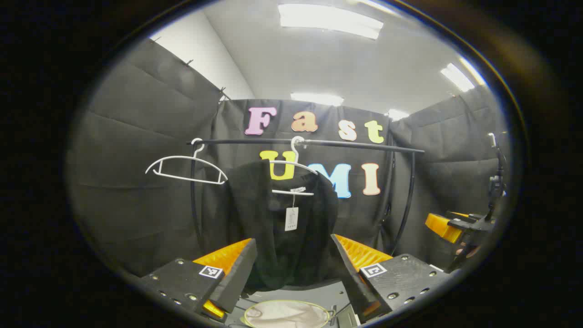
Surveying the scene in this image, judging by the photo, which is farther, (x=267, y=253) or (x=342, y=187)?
(x=342, y=187)

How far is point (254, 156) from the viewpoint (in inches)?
49.06

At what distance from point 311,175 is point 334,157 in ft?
2.321

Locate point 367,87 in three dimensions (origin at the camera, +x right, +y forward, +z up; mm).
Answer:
(1598, 2306, 1850)

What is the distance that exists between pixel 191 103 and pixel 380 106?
365.3cm

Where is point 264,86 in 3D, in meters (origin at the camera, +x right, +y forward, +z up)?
(-0.632, 2.952, 2.155)

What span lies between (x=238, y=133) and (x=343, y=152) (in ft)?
3.247

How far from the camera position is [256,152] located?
4.106 feet

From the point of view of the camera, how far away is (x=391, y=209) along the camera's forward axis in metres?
0.823

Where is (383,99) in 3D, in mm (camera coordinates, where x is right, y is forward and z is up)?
(2074, 2440, 1697)

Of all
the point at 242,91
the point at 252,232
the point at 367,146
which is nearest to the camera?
the point at 252,232

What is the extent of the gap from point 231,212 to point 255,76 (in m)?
3.379

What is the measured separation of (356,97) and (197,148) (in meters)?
3.352

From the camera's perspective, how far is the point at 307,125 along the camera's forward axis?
1.308 metres

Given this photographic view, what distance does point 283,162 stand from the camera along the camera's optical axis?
0.454 m

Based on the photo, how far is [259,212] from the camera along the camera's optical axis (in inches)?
13.94

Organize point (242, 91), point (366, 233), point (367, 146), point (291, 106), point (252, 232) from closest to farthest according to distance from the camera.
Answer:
point (252, 232), point (367, 146), point (366, 233), point (291, 106), point (242, 91)

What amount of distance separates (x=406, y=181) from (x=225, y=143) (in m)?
1.189

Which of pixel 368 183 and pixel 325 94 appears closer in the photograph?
pixel 368 183

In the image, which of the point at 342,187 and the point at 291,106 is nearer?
the point at 342,187

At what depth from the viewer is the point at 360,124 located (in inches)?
46.01

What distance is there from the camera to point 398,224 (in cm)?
75.0

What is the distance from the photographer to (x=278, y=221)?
1.520ft
